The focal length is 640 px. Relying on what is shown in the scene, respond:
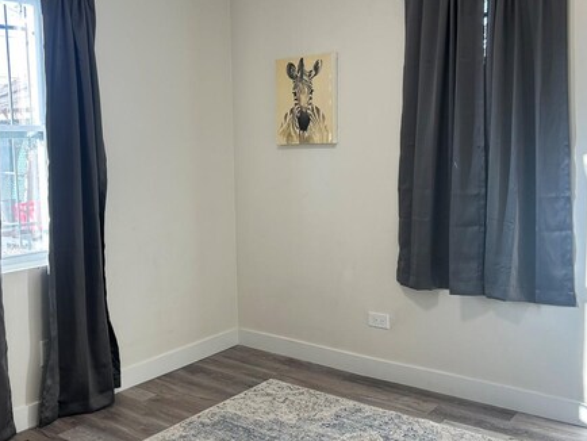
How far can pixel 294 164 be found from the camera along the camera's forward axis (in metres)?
4.16

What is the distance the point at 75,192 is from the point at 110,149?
437 mm

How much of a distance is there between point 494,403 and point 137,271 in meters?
2.14

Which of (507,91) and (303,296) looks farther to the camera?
(303,296)

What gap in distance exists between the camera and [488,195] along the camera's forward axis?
11.0 ft

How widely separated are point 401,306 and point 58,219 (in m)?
2.00

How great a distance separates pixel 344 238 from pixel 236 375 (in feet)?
3.54

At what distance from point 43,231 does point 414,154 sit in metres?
2.06

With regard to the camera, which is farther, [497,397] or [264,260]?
[264,260]

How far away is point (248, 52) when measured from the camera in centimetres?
428

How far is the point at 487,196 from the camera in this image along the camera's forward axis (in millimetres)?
3355

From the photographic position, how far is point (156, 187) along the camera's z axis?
12.7ft

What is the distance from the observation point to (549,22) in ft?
10.3

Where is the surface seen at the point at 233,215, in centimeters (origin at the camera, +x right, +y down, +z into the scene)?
(-43, -3, 449)

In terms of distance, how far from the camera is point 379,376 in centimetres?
391

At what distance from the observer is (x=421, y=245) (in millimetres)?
3581

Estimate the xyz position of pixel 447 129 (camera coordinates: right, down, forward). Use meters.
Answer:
(0.82, -0.49, 3.49)

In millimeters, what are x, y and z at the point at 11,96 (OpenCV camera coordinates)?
(-1423, -625, 3105)

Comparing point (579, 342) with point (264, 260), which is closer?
point (579, 342)

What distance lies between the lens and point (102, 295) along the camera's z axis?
134 inches

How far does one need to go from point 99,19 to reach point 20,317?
5.45 ft
